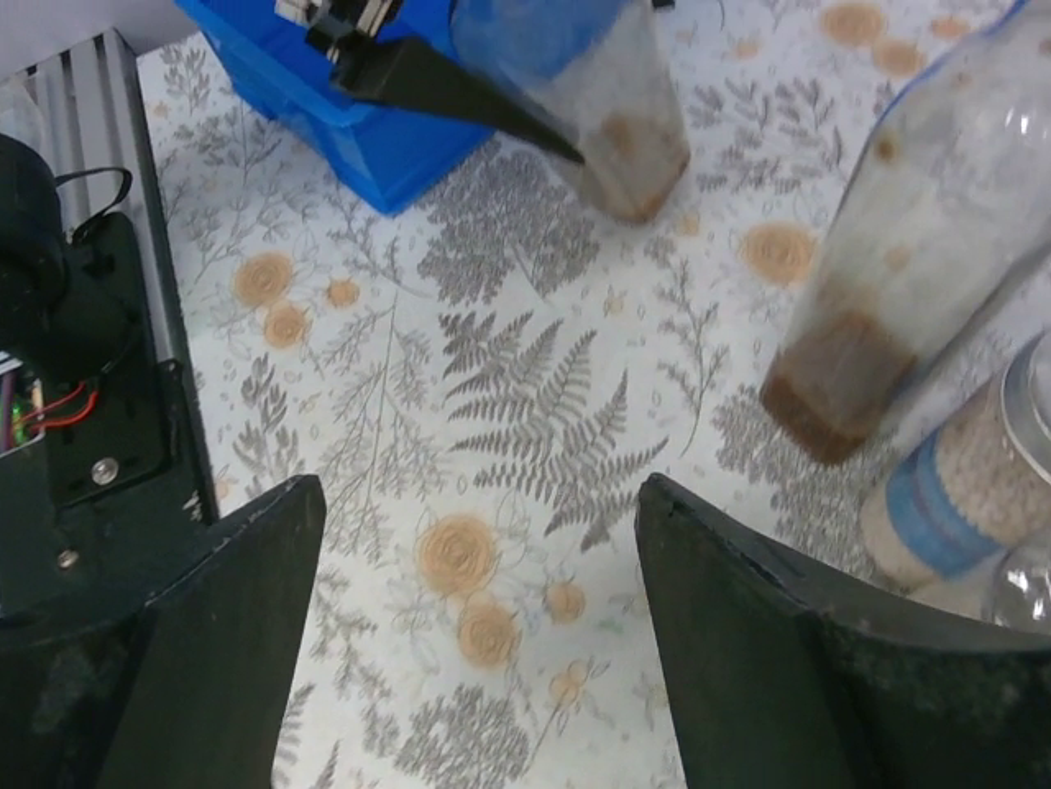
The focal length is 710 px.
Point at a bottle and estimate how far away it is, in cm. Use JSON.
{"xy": [1017, 132], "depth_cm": 16.9}
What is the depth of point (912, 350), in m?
0.241
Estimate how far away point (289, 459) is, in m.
0.388
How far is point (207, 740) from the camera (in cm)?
9.0
